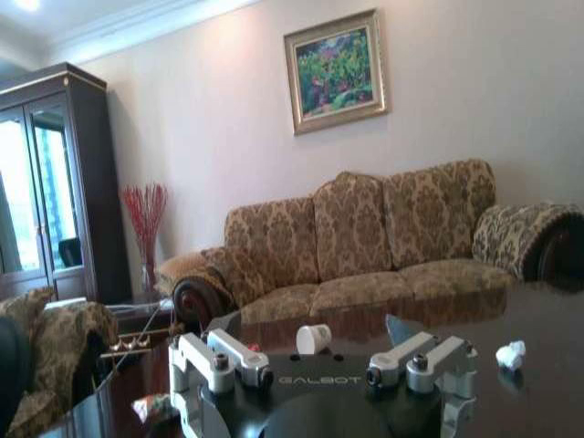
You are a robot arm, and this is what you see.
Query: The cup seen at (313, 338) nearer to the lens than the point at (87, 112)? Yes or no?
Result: Yes
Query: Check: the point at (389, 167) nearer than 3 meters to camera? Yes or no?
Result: Yes
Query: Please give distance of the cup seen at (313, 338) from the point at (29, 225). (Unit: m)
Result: 3.03
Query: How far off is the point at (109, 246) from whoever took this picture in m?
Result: 2.73
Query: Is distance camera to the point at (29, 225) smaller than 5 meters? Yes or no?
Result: Yes
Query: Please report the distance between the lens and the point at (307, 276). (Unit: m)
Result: 2.25
